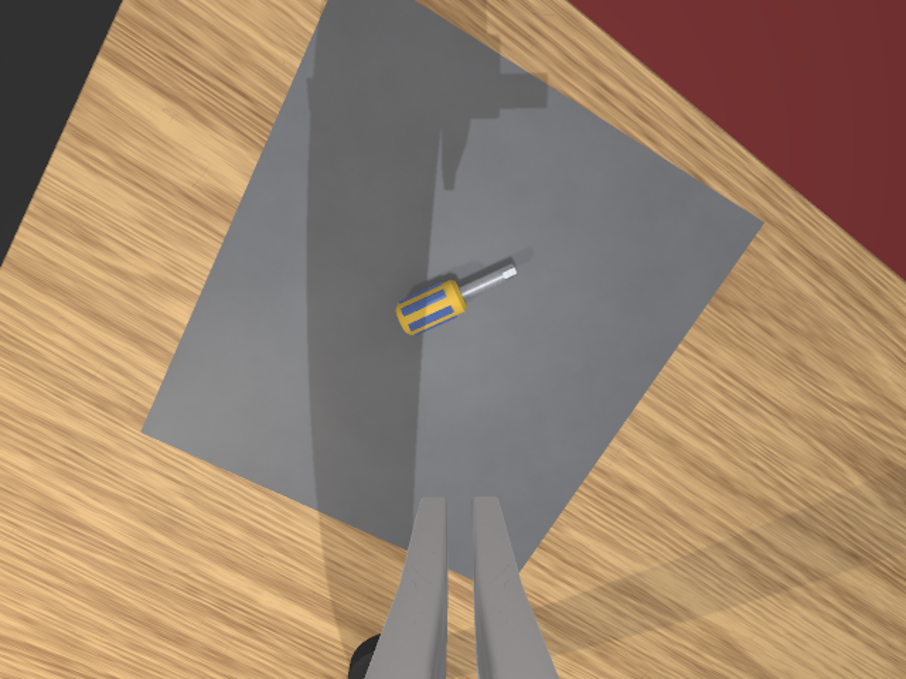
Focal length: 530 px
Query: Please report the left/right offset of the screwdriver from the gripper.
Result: left by 9 millimeters
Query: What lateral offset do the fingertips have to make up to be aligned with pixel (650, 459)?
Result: right by 166 millimeters
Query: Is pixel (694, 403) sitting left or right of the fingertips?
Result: right
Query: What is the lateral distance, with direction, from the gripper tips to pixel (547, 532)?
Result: right by 81 millimeters
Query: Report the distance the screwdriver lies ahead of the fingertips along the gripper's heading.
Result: approx. 274 millimeters
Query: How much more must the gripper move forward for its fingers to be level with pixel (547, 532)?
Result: approx. 313 millimeters
